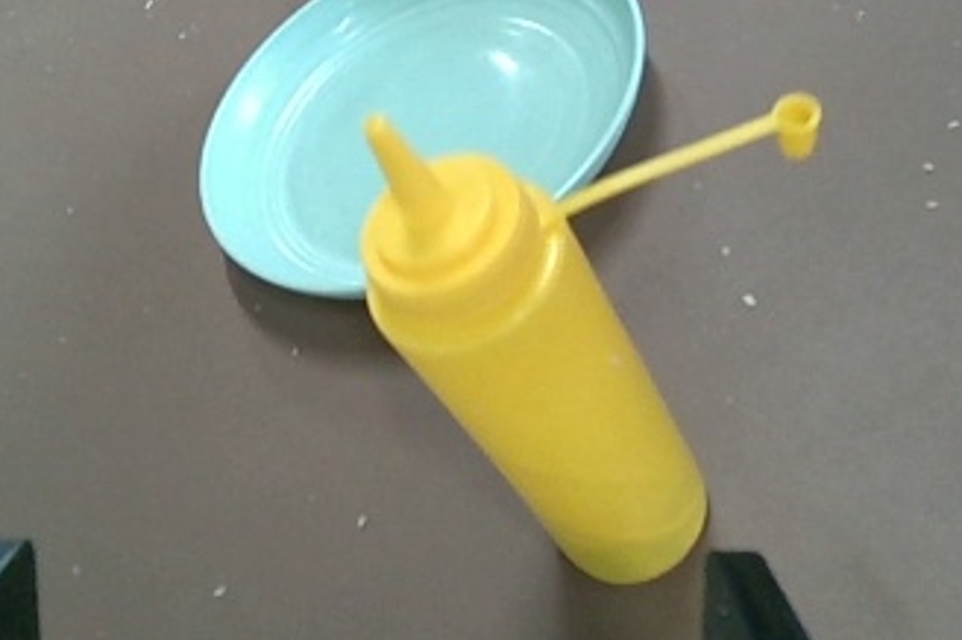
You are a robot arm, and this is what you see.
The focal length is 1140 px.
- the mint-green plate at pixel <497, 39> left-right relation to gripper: right
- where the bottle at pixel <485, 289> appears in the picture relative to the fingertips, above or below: above
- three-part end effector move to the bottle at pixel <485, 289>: 17 mm to the right; 26 mm up; 71 mm forward
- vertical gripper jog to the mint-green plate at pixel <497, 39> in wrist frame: 73 mm up
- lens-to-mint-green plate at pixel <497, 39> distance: 501 mm
